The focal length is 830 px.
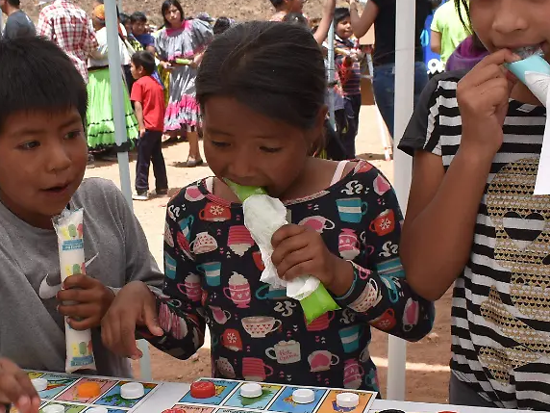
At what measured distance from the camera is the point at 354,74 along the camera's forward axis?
836cm

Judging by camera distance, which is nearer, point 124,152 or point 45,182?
point 45,182

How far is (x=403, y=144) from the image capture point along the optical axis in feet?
5.62

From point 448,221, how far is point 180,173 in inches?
308

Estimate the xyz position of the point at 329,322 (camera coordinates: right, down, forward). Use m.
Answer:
(0.11, 0.23, 1.69)

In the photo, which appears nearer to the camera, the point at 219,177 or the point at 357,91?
the point at 219,177

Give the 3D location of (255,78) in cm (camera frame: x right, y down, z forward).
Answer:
(-4, -24, 156)

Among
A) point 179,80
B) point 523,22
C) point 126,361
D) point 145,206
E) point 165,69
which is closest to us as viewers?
point 523,22

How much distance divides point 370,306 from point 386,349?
246 cm

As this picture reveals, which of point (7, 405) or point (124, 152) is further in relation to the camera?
point (124, 152)

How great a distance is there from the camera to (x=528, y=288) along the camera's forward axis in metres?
1.52

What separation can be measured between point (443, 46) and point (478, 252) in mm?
5144

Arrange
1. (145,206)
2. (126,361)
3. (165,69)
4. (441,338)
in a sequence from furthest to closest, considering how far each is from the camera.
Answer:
1. (165,69)
2. (145,206)
3. (441,338)
4. (126,361)

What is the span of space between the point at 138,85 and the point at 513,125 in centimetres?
726

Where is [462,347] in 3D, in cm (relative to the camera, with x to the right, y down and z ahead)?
(35, 26, 162)

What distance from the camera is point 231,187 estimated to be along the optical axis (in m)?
1.63

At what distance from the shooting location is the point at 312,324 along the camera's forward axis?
1.69 metres

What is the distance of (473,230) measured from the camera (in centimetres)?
155

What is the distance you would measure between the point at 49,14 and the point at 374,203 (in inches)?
279

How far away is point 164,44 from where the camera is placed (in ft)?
34.8

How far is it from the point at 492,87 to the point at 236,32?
55cm

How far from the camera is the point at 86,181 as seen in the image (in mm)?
1816

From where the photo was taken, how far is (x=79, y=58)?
27.2ft
